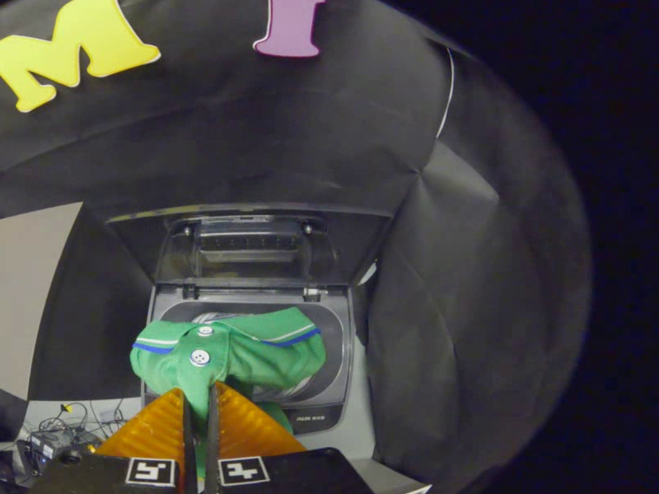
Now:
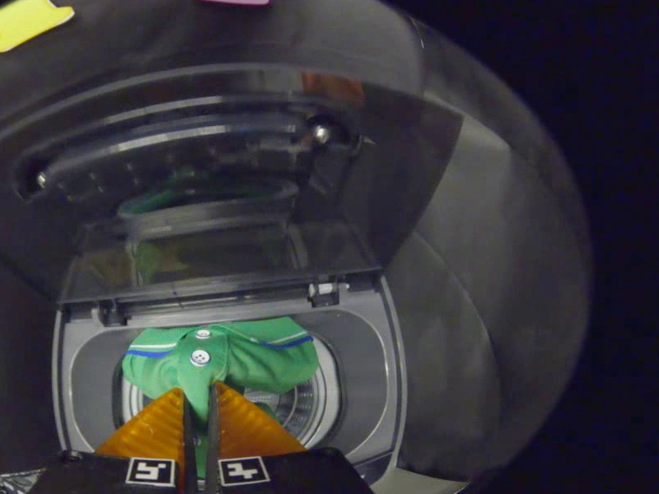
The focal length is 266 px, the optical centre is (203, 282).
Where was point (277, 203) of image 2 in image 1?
[287, 252]
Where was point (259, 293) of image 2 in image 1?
[279, 289]
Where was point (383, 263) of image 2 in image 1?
[350, 281]
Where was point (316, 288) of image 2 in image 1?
[307, 291]
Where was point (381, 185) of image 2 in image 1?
[340, 247]
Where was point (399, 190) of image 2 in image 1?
[352, 249]
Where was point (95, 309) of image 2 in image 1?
[180, 288]
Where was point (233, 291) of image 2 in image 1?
[261, 287]
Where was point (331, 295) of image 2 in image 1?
[316, 295]
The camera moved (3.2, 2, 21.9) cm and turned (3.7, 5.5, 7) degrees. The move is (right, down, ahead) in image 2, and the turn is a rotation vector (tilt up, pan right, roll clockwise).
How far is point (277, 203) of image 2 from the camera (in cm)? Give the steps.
In image 1: (287, 252)
Lens distortion: too large to triangulate
Depth ~ 15.6 cm
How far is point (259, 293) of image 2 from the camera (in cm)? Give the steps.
In image 1: (279, 289)
Lens distortion: small
Without the rotation = (279, 289) rotated by (-3.7, -5.5, -7) degrees = (254, 298)
Shift in x = 254 - 259 = -5 px, too small to triangulate
Depth ~ 26.9 cm
